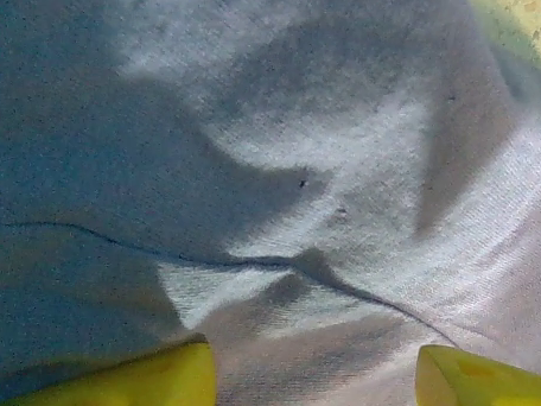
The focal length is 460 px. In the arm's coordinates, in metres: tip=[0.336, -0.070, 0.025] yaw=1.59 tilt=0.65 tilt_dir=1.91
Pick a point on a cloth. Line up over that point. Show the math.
Cloth: at (248, 131)
Spot straight below the gripper: (283, 342)
Gap right in the image: about -0.006 m
Gap up in the image: about 0.047 m
Image right, in the arm's axes = (cos(yaw), sin(yaw)) = (cos(1.59), sin(1.59)) = (-0.019, 1.000)
Image up, in the arm's axes = (-sin(yaw), cos(yaw)) = (-1.000, -0.019)
Move = gap right * image right + gap up * image up = -0.006 * (-0.019, 1.000) + 0.047 * (-1.000, -0.019) = (-0.047, -0.007) m
New position = tip + move = (0.336, -0.070) + (-0.047, -0.007) = (0.289, -0.077) m
Distance to move = sqrt((-0.047)^2 + (-0.007)^2) = 0.048 m
Lined up already (within 0.02 m)? 0.048 >= 0.02, so no
